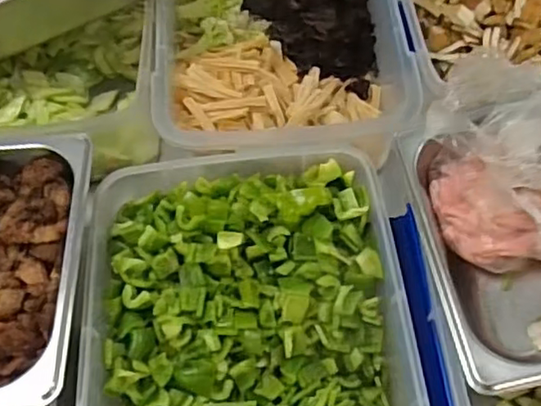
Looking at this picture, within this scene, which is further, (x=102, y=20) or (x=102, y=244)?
(x=102, y=20)

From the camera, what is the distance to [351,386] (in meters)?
0.591

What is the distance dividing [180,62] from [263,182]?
24.5cm

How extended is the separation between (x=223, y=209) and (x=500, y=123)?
274 millimetres

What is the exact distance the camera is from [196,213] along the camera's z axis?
616 millimetres

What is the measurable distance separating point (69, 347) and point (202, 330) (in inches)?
4.55

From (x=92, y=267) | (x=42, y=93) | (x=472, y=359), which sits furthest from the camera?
(x=42, y=93)

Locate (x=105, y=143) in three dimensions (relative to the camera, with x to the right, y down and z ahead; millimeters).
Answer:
(-194, -70, 741)

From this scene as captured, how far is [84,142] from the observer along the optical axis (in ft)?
2.034

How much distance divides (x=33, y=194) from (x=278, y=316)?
265mm

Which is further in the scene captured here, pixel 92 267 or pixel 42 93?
pixel 42 93

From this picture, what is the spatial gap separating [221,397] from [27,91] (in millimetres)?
486

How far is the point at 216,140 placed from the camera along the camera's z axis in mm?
672

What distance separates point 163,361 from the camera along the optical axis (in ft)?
1.898

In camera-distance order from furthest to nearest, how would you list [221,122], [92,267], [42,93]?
1. [42,93]
2. [221,122]
3. [92,267]

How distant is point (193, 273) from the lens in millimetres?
596

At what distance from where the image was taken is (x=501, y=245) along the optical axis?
0.565m

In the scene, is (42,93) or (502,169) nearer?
(502,169)

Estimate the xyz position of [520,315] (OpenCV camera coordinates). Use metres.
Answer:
(0.227, 0.102, 0.574)

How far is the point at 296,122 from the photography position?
0.719 meters

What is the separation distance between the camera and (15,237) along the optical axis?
1.872 ft

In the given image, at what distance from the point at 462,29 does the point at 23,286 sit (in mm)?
594

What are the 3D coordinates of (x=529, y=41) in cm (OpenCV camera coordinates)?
(32.7, -20.4, 78.9)
